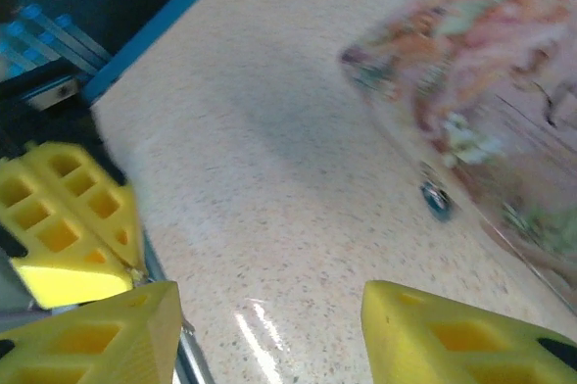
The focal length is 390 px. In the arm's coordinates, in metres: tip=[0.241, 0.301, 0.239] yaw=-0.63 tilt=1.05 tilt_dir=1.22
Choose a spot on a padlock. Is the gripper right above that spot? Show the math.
Padlock: at (435, 198)
Spot straight below the gripper: (412, 351)
Offset right in the picture ≈ 0.040 m
Offset up in the picture ≈ 0.088 m
Picture right, in the arm's axes = (cos(yaw), sin(yaw)) = (cos(-0.63), sin(-0.63)) = (0.808, -0.589)
Picture up, in the arm's axes = (-sin(yaw), cos(yaw)) = (0.589, 0.808)
Move = offset right × picture right + offset up × picture up = 0.040 × (0.808, -0.589) + 0.088 × (0.589, 0.808) = (0.084, 0.048) m
New position = tip + move = (0.241, 0.301) + (0.084, 0.048) = (0.325, 0.349) m
Distance to move = √(0.084² + 0.048²) = 0.097 m
Lined up (within 0.02 m)? 0.097 ≥ 0.02, so no
